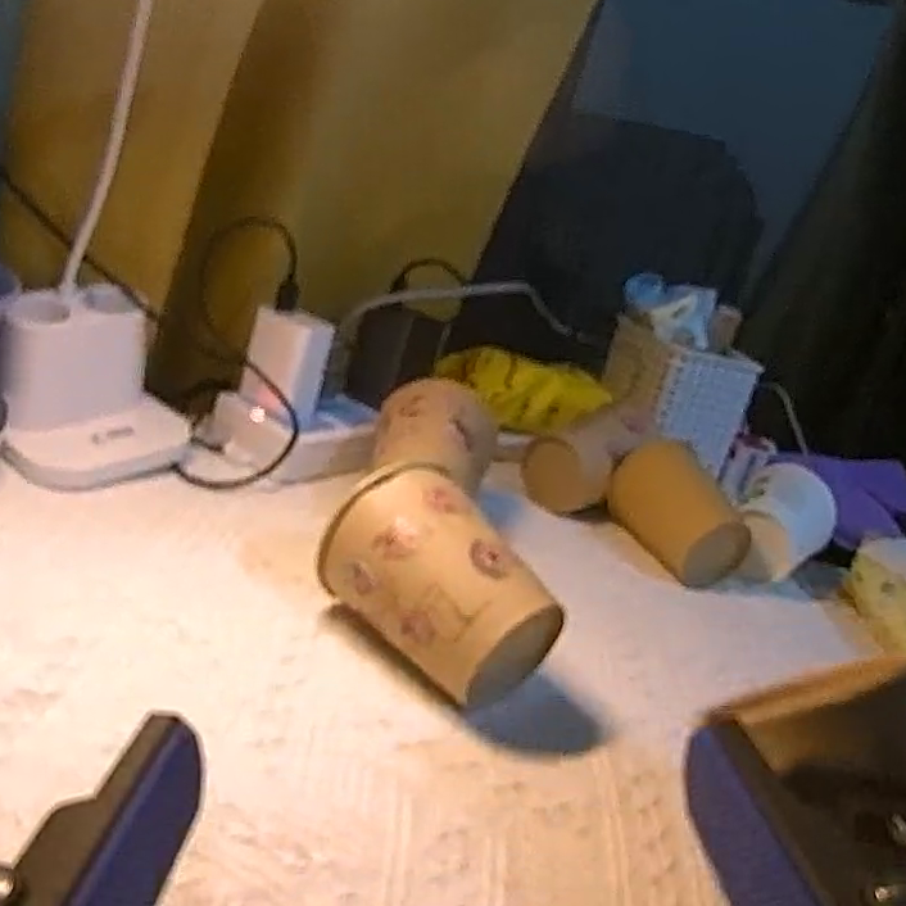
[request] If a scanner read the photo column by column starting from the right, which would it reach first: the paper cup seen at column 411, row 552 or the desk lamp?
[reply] the paper cup
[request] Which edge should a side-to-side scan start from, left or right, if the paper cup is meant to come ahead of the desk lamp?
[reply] right
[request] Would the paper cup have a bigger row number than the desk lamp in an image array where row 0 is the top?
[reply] yes
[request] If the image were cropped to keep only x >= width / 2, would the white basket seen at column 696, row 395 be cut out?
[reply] no
